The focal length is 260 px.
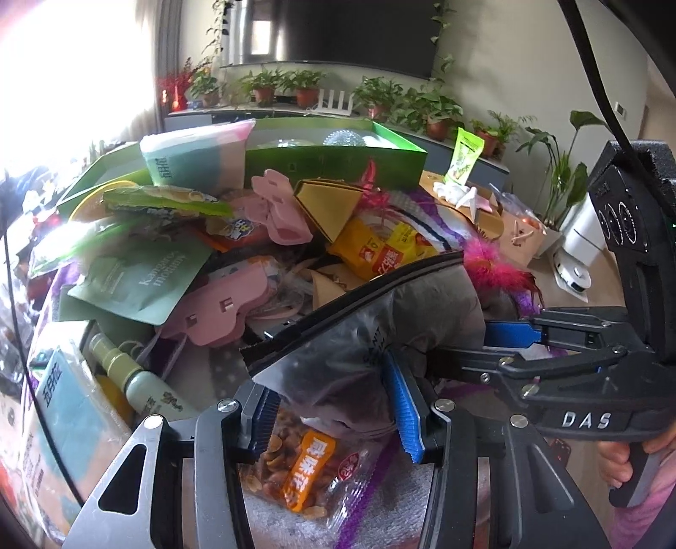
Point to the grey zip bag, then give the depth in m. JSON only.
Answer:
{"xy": [380, 338], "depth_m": 0.112}

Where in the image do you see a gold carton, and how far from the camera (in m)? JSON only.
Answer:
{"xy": [333, 207], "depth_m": 0.193}

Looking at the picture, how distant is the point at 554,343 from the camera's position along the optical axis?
111 mm

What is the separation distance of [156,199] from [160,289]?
61 millimetres

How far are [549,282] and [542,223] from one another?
1.127 feet

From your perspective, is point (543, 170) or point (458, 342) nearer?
point (458, 342)

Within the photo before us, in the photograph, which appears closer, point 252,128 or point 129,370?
point 129,370

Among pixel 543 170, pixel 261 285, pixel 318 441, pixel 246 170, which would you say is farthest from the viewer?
pixel 543 170

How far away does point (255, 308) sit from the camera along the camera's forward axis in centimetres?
17.2

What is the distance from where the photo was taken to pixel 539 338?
12.1cm

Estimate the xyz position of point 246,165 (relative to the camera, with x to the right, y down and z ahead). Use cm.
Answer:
(-10.7, -14.8, 27.6)

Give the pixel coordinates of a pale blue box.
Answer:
(72, 414)

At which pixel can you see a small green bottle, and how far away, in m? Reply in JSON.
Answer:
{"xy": [139, 380], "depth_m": 0.108}

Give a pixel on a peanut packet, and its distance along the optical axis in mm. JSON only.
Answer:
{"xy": [302, 466], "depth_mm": 116}

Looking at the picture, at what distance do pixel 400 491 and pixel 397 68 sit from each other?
1.759m

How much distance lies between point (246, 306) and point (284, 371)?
3.61 inches

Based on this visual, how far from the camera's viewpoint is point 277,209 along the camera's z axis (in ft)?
0.577

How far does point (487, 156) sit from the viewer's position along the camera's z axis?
1131 mm

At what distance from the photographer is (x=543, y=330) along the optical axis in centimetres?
12.3

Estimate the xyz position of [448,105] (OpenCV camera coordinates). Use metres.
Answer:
(0.565, -0.920, 0.985)

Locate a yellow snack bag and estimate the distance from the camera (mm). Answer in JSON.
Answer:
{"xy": [380, 248], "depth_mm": 223}

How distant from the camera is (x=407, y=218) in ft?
1.033

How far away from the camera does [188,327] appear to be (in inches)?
6.09
